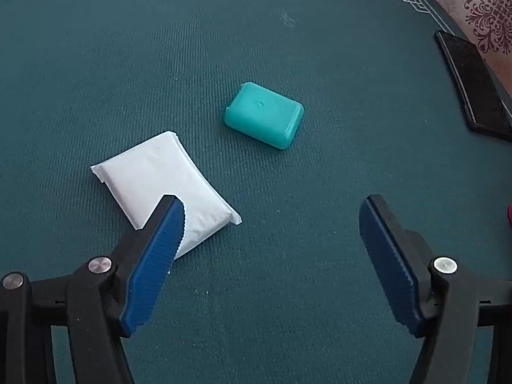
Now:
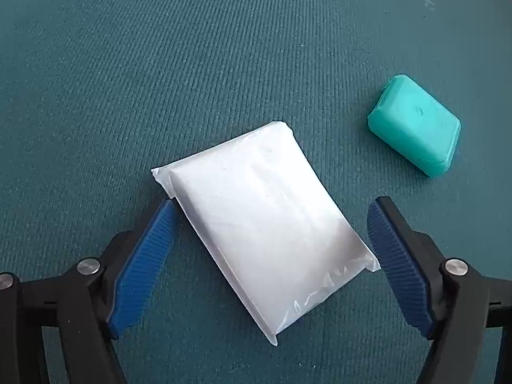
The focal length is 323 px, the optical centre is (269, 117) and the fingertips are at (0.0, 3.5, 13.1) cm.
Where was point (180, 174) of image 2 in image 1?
[106, 167]
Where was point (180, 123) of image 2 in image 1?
[99, 143]
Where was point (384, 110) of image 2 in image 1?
[231, 109]
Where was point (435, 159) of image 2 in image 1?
[279, 135]
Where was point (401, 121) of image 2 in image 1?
[245, 114]
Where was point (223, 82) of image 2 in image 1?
[124, 113]
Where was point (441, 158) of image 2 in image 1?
[284, 134]
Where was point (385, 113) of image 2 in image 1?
[232, 111]
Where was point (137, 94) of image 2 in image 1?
[71, 131]
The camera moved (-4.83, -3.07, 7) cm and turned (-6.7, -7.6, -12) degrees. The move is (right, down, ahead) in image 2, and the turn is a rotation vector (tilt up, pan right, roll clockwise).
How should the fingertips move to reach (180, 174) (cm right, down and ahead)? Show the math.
Match in image 1: (106, 167)
Lens distortion: noticeable, but triangulation still works here
Without the rotation = (106, 167) rotated by (6.7, 7.6, 12) degrees = (155, 99)
Disparity in y = 99 - 174 = -75 px
Pixels from centre = 99 - 117 = -18 px
Depth = (focal length * move down - pixels from centre * move ahead) / disparity = (323 * (-3.07) - (-18) * 7) / (-75) = (-991.61 - (-126)) / (-75) = -865.61 / (-75) = 11.5 cm
Right of the camera = (x - centre x) * depth / focal length = (180 - 269) * 11.5 / 323 = -3.2 cm
Down from the camera = (y - centre y) * depth / focal length = (174 - 117) * 11.5 / 323 = 2.0 cm
Offset = (right, down, depth) - fingertips = (-3.2, 2.0, 11.5) - (0.0, 3.5, 13.1) = (-3.2, -1.5, -1.6) cm
Between the fingers? maybe
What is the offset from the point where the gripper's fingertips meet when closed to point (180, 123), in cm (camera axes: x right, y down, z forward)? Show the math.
Match in image 1: (99, 143)
Lens distortion: noticeable, but triangulation still works here
Without the rotation = (99, 143) rotated by (6.7, 7.6, 12) degrees = (152, 75)
Disparity in y = 75 - 123 = -48 px
Pixels from centre = 75 - 117 = -42 px
Depth = (focal length * move down - pixels from centre * move ahead) / disparity = (323 * (-3.07) - (-42) * 7) / (-48) = (-991.61 - (-294)) / (-48) = -697.61 / (-48) = 14.5 cm
Right of the camera = (x - centre x) * depth / focal length = (180 - 269) * 14.5 / 323 = -4.0 cm
Down from the camera = (y - centre y) * depth / focal length = (123 - 117) * 14.5 / 323 = 0.3 cm
Offset = (right, down, depth) - fingertips = (-4.0, 0.3, 14.5) - (0.0, 3.5, 13.1) = (-4.0, -3.2, 1.4) cm
Between the fingers? no
